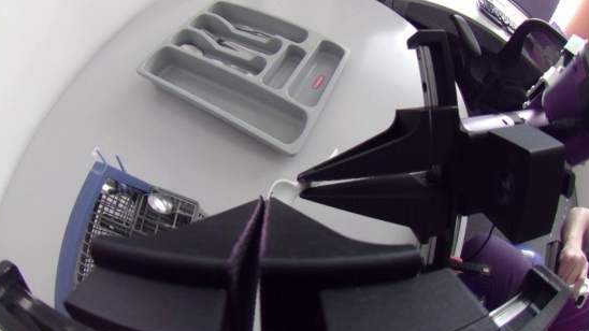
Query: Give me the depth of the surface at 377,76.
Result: About 49.7 centimetres
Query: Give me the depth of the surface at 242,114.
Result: About 42.5 centimetres
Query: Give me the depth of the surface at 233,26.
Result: About 51.1 centimetres
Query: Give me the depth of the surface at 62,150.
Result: About 35.5 centimetres
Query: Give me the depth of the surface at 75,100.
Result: About 40.4 centimetres
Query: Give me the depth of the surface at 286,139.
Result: About 41.5 centimetres
